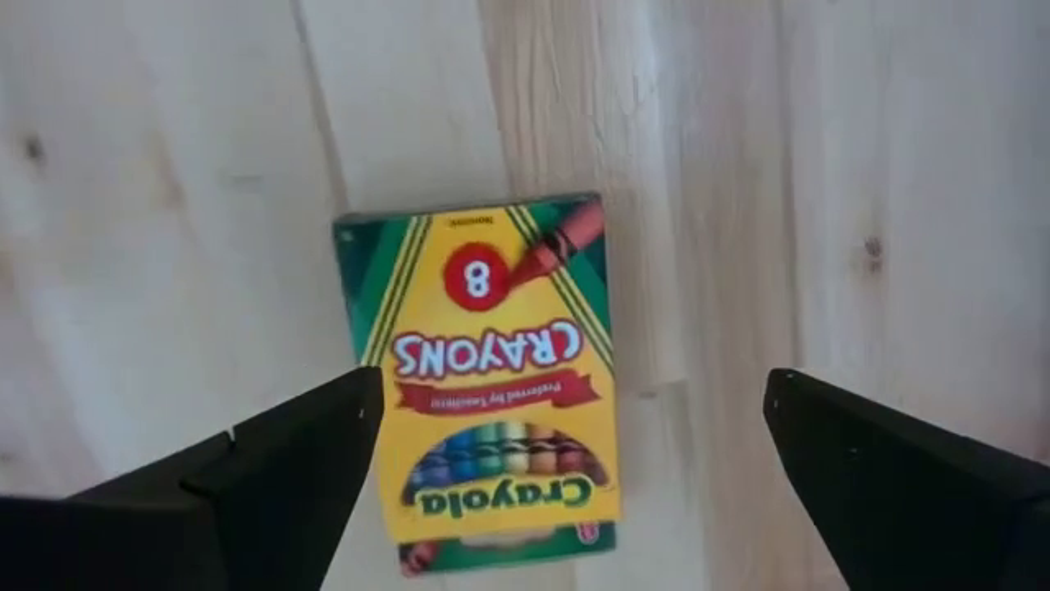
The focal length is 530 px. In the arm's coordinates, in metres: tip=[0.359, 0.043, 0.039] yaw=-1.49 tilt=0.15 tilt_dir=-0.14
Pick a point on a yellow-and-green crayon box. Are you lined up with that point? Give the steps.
Yellow-and-green crayon box: pixel (491, 386)
Where the gripper would land: (561, 338)
Offset right in the image ≈ -0.019 m
Offset up in the image ≈ -0.013 m
Image right, in the arm's axes = (cos(yaw), sin(yaw)) = (cos(-1.49), sin(-1.49)) = (0.081, -0.997)
Image up, in the arm's axes = (-sin(yaw), cos(yaw)) = (0.997, 0.081)
Move = offset right · image right + offset up · image up = -0.019 · (0.081, -0.997) + (-0.013) · (0.997, 0.081) = (-0.014, 0.018) m
Target = tip + move = (0.359, 0.043) + (-0.014, 0.018) = (0.345, 0.061) m
Distance to move = √((-0.014)² + 0.018²) = 0.023 m
Lined up (within 0.02 m)? 0.023 ≥ 0.02, so no
